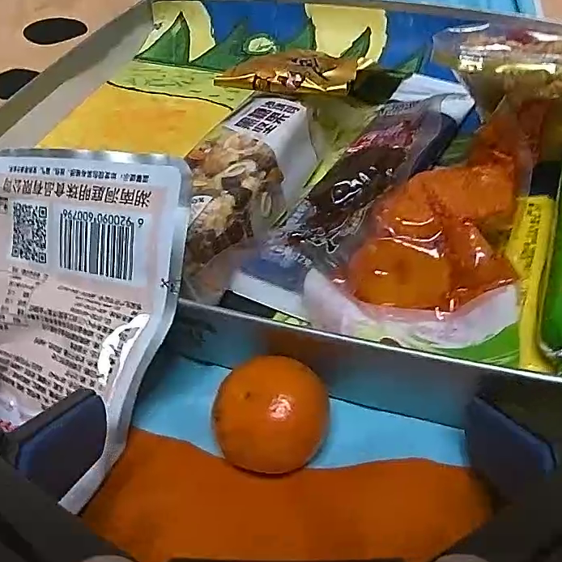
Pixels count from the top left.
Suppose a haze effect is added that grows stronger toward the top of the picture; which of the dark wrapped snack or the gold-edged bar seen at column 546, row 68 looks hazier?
The gold-edged bar
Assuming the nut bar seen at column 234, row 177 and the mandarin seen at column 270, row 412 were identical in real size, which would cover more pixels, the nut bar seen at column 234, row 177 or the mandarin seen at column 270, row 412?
The mandarin
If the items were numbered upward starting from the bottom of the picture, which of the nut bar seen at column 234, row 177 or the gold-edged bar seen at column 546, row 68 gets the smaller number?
The nut bar
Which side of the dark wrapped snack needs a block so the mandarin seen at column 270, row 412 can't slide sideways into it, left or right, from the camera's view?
Left
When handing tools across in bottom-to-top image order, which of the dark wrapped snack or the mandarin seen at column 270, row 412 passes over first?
The mandarin
